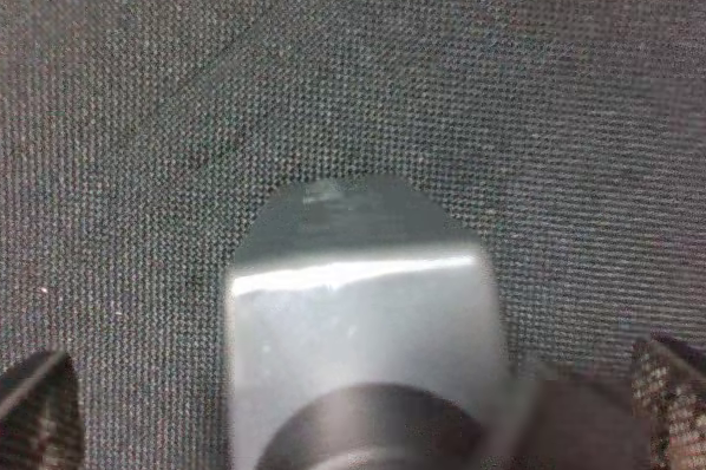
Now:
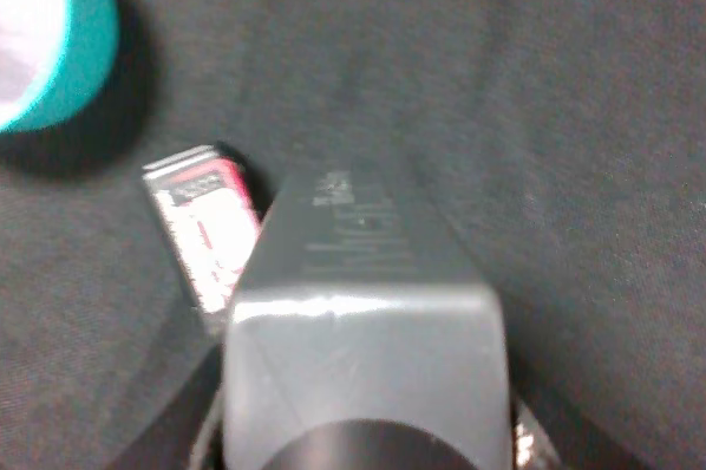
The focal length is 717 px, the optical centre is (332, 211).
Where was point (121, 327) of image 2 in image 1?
out of view
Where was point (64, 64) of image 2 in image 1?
out of view
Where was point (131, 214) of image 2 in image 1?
out of view
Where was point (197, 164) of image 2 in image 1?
out of view
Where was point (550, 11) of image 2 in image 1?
out of view
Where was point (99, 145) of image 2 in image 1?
out of view
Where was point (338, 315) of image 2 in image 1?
moved
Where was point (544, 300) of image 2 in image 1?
out of view
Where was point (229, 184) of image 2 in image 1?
out of view
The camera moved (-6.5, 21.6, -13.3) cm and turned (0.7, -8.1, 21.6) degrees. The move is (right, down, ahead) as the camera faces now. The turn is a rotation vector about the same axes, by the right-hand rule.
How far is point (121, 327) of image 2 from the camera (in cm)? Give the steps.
Same point in image 1: out of view, so can't triangulate
Depth by eye ≈ 36.8 cm
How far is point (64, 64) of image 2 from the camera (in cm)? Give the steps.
Same point in image 1: out of view, so can't triangulate
Depth by eye ≈ 30.3 cm
